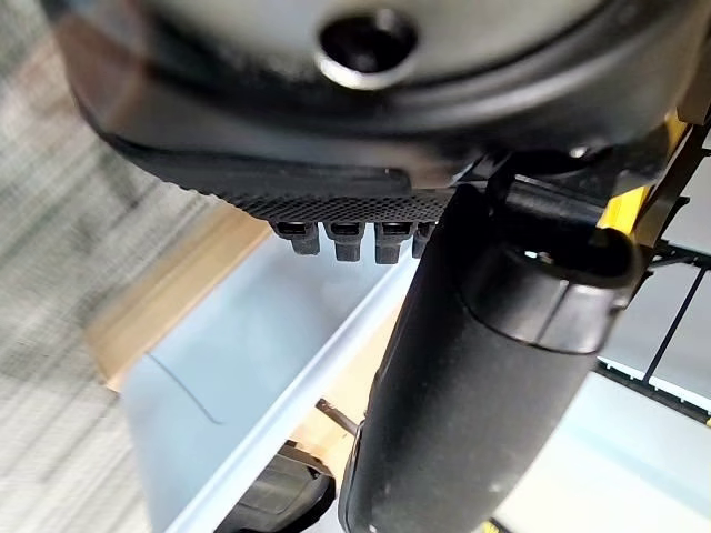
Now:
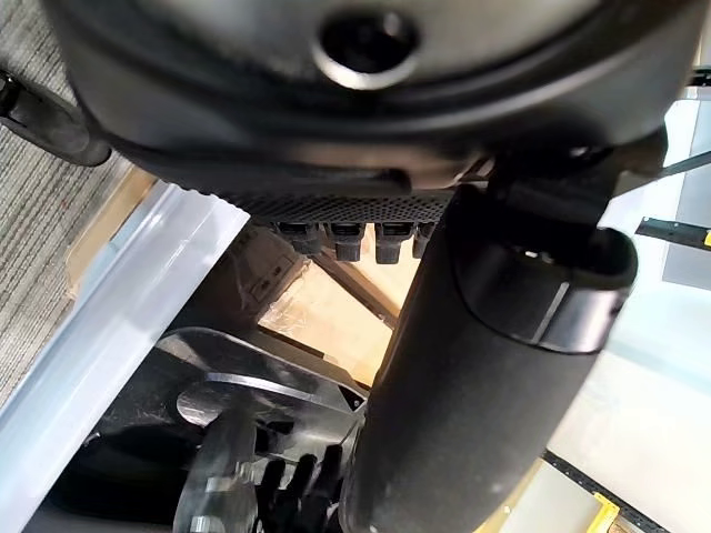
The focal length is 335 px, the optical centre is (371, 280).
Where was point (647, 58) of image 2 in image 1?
on the gripper
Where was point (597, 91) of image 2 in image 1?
on the gripper
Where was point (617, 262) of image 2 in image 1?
on the gripper
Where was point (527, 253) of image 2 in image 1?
on the gripper
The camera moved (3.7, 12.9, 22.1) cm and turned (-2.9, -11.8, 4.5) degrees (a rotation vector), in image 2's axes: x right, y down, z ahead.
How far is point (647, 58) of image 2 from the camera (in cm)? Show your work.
Same point in image 1: it moves with the camera, so can't triangulate
Depth ≈ 4.1 cm
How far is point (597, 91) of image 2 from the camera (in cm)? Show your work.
Same point in image 1: it moves with the camera, so can't triangulate
Depth ≈ 4.4 cm
